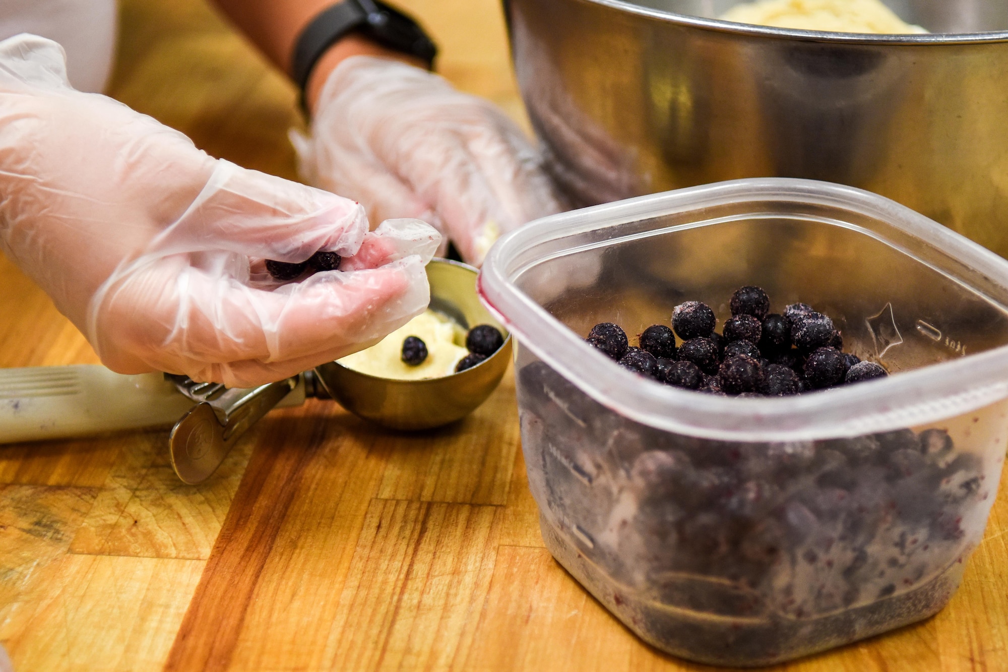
what's the real distance the blueberry-stained glove at 424,155 to the metal measuring scoop at 343,386
Give it in mm. -> 132 mm
